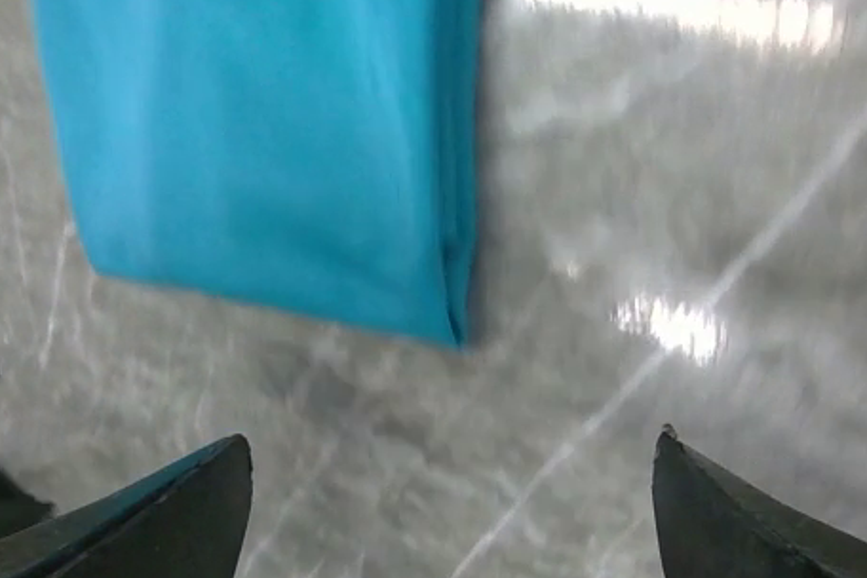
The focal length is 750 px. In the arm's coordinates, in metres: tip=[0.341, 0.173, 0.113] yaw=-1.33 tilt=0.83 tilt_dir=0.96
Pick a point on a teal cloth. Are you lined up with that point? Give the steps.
Teal cloth: at (259, 71)
Spot straight below the gripper: (657, 345)
Offset right in the image ≈ -0.144 m
Offset up in the image ≈ 0.085 m
Image right, in the arm's axes = (cos(yaw), sin(yaw)) = (cos(-1.33), sin(-1.33)) = (0.238, -0.971)
Image up, in the arm's axes = (-sin(yaw), cos(yaw)) = (0.971, 0.238)
Move = offset right × image right + offset up × image up = -0.144 × (0.238, -0.971) + 0.085 × (0.971, 0.238) = (0.048, 0.160) m
New position = tip + move = (0.341, 0.173) + (0.048, 0.160) = (0.389, 0.333) m
Length of the move = √(0.048² + 0.160²) = 0.167 m
Lined up (within 0.02 m)? 0.167 ≥ 0.02, so no
